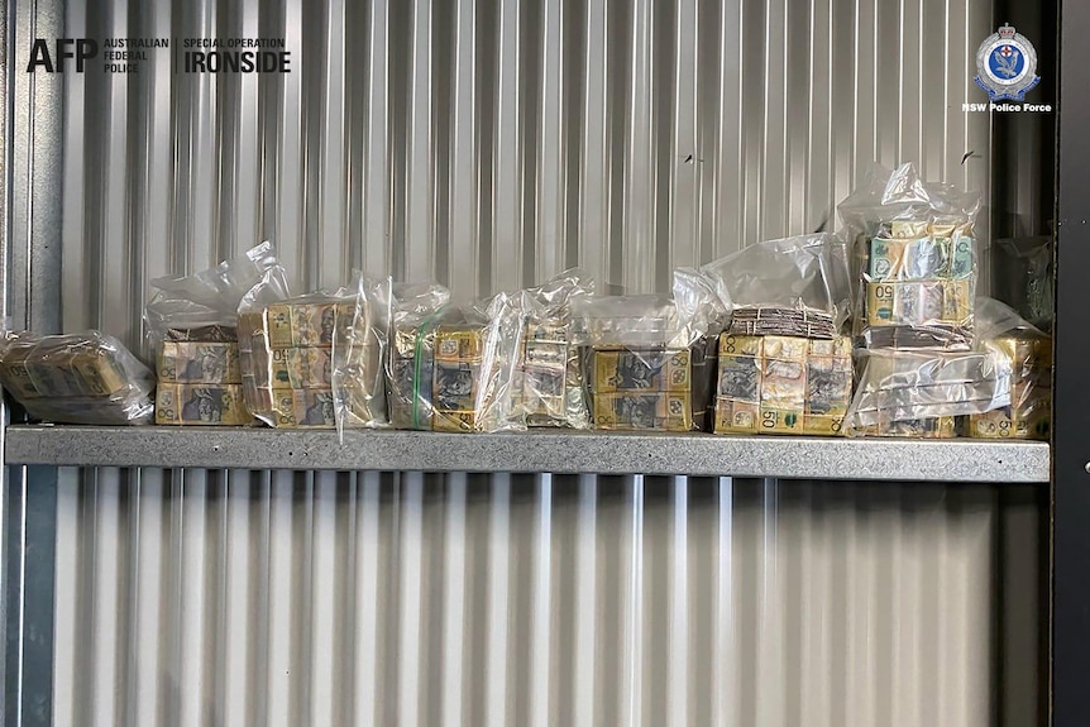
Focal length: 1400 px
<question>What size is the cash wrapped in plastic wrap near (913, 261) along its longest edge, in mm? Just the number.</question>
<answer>262</answer>
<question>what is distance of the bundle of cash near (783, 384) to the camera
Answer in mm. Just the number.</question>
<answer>2013</answer>
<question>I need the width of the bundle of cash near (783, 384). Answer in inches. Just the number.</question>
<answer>7.5</answer>
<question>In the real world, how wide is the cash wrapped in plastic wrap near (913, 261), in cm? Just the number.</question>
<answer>17.9</answer>
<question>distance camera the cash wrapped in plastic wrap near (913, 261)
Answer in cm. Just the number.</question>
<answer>202.1</answer>
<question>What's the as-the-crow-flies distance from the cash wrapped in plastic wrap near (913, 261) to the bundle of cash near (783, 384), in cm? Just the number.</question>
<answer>26.0</answer>
